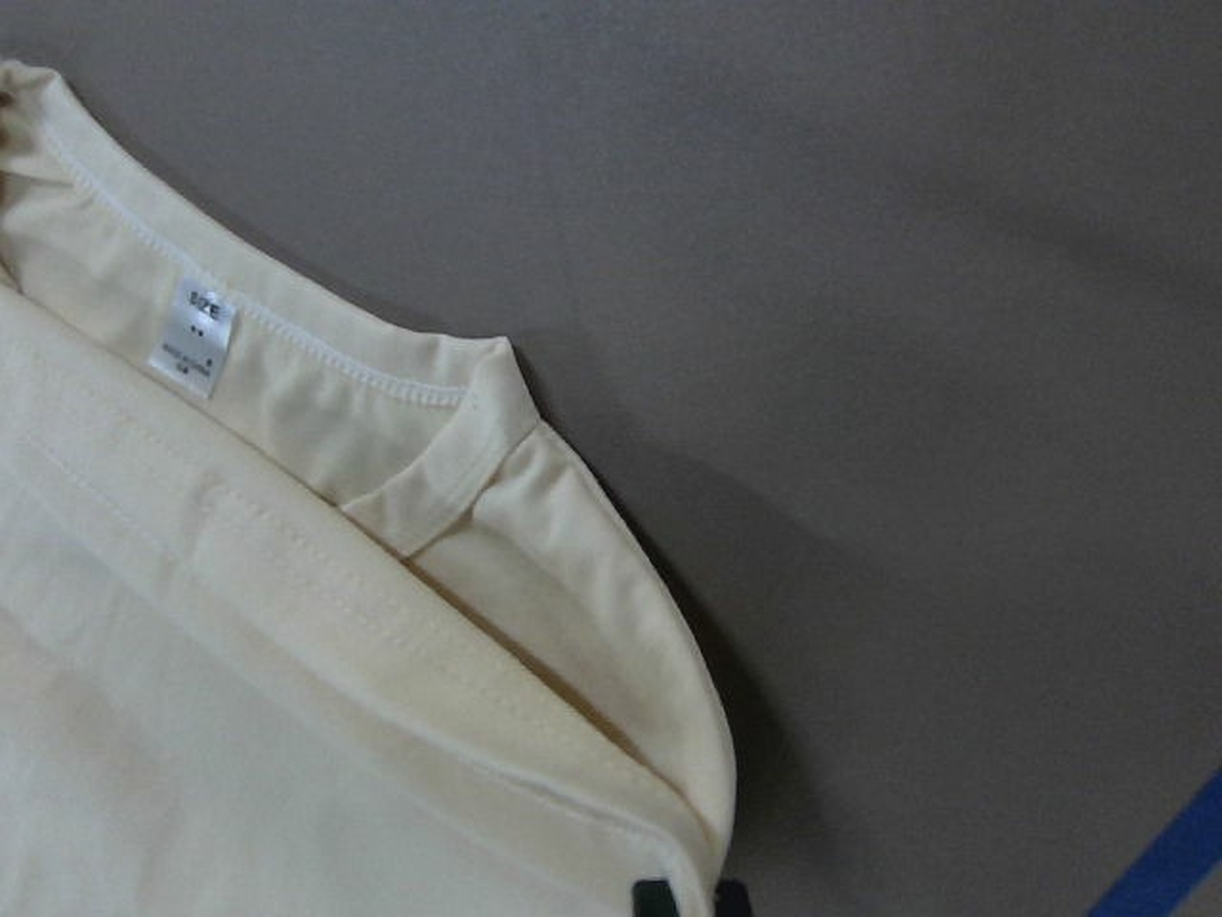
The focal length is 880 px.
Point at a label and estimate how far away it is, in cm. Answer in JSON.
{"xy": [193, 344], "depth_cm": 24.7}
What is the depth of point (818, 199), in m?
0.185
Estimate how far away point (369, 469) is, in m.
0.231
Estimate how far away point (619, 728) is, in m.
0.193
